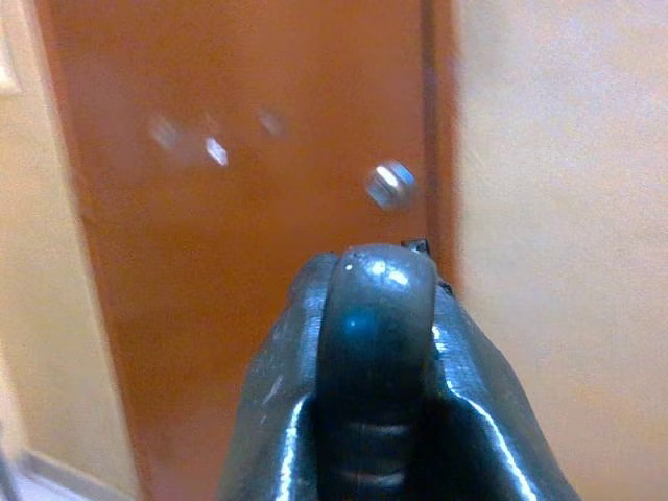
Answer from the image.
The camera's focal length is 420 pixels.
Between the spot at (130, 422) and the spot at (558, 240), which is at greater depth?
the spot at (130, 422)
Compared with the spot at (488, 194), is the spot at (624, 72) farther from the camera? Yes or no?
no
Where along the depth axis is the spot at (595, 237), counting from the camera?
52.4 centimetres
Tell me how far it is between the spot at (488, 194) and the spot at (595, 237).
13.7 centimetres
